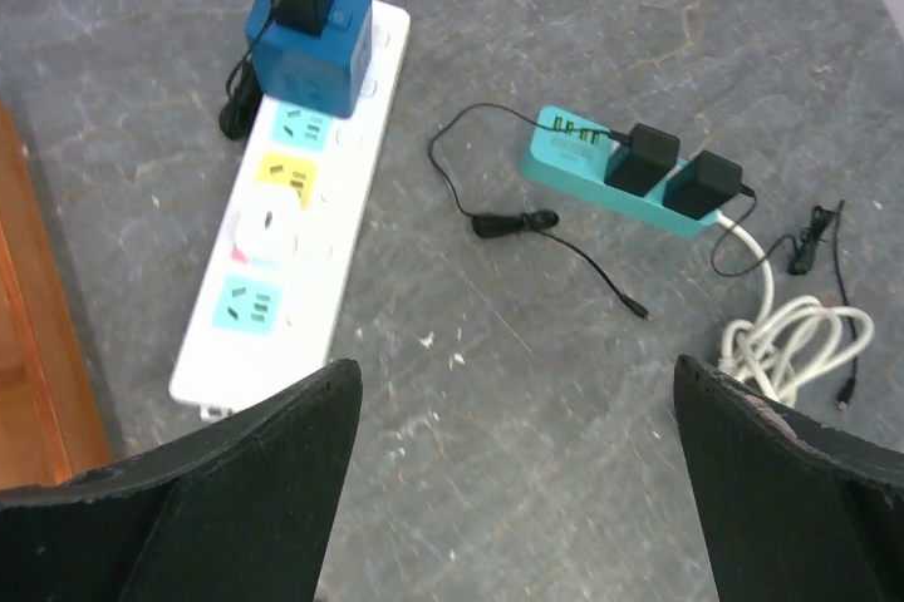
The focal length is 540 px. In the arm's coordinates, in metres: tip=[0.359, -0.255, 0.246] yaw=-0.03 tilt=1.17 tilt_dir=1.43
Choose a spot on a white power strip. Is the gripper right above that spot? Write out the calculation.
White power strip: pixel (275, 279)
Where the gripper would land: (429, 421)
Error right in the picture ≈ -0.100 m
Error up in the picture ≈ 0.082 m
Picture right, in the arm's axes = (cos(yaw), sin(yaw)) = (cos(-0.03), sin(-0.03)) = (1.000, -0.030)
Picture up, in the arm's axes = (-sin(yaw), cos(yaw)) = (0.030, 1.000)
Move = error right * picture right + error up * picture up = -0.100 * (1.000, -0.030) + 0.082 * (0.030, 1.000) = (-0.098, 0.085) m
Goal = tip + move = (0.359, -0.255) + (-0.098, 0.085) = (0.261, -0.170) m
Length of the move = sqrt((-0.098)^2 + 0.085^2) = 0.130 m
Lined up (within 0.02 m)? 0.130 >= 0.02, so no
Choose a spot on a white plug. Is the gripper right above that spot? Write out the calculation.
White plug: pixel (264, 235)
Where the gripper would land: (429, 421)
Error right in the picture ≈ -0.101 m
Error up in the picture ≈ 0.094 m
Picture right, in the arm's axes = (cos(yaw), sin(yaw)) = (cos(-0.03), sin(-0.03)) = (1.000, -0.030)
Picture up, in the arm's axes = (-sin(yaw), cos(yaw)) = (0.030, 1.000)
Move = error right * picture right + error up * picture up = -0.101 * (1.000, -0.030) + 0.094 * (0.030, 1.000) = (-0.098, 0.097) m
Goal = tip + move = (0.359, -0.255) + (-0.098, 0.097) = (0.261, -0.158) m
Length of the move = sqrt((-0.098)^2 + 0.097^2) = 0.138 m
Lined up (within 0.02 m)? 0.138 >= 0.02, so no
